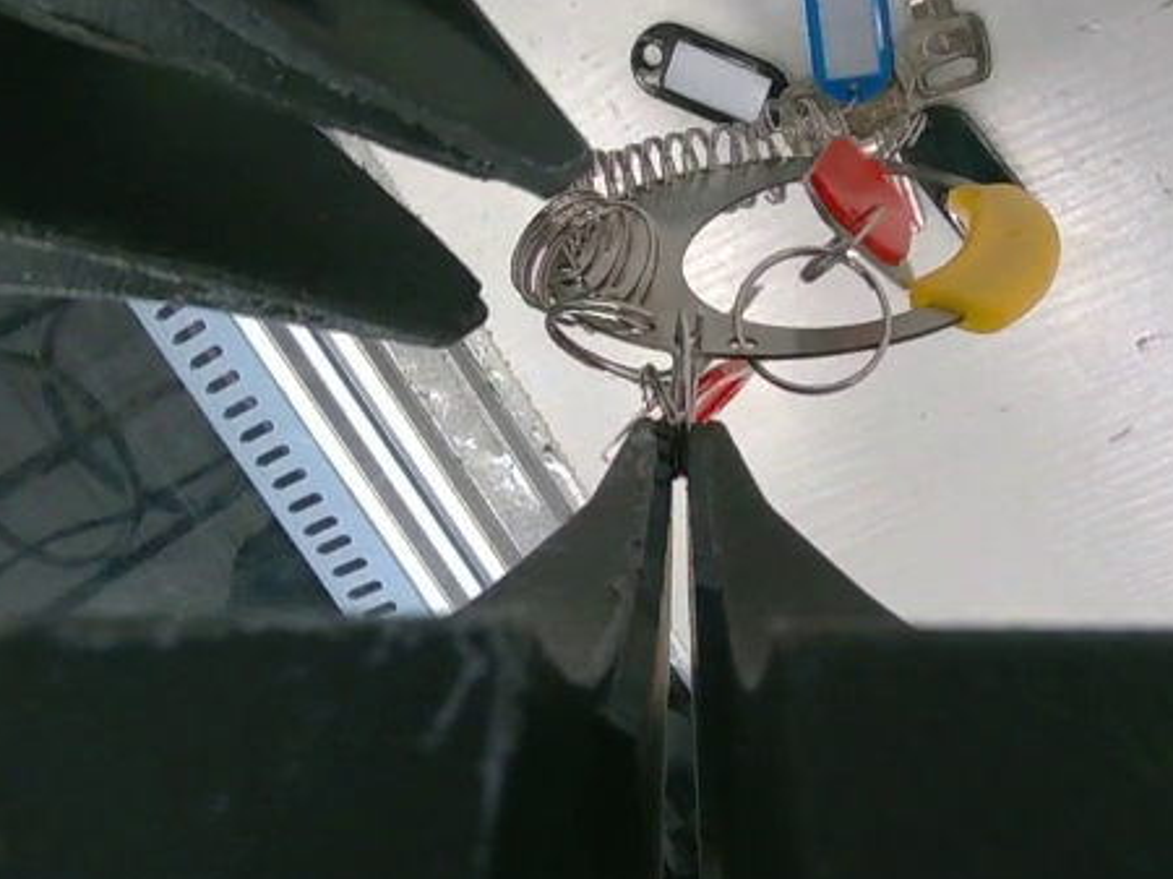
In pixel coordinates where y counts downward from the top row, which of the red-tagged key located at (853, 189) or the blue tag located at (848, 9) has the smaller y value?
The blue tag
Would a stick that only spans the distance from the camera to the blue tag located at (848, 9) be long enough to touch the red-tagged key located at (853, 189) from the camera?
Yes
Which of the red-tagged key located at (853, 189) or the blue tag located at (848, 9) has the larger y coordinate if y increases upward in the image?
The blue tag
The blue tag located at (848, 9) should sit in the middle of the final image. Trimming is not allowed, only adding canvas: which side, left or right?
Right
